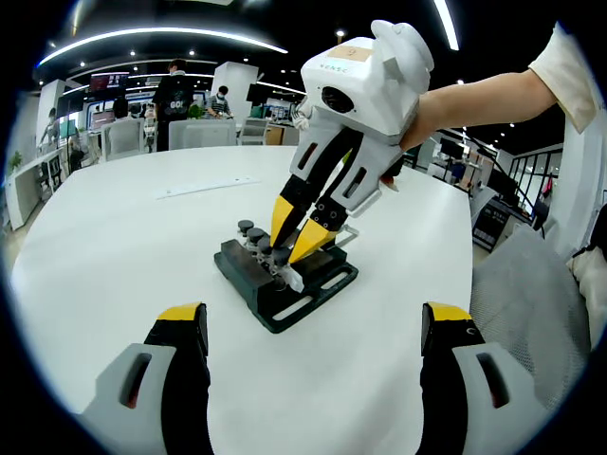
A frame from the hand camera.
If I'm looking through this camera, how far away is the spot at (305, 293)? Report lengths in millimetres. 225 mm
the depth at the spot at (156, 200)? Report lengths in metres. 0.356 m
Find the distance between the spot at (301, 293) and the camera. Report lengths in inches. 8.7 in
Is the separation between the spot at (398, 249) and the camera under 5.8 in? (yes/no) No
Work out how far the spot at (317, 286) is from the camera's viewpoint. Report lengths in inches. 9.2 in
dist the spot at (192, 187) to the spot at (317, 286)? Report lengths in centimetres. 41.7 cm
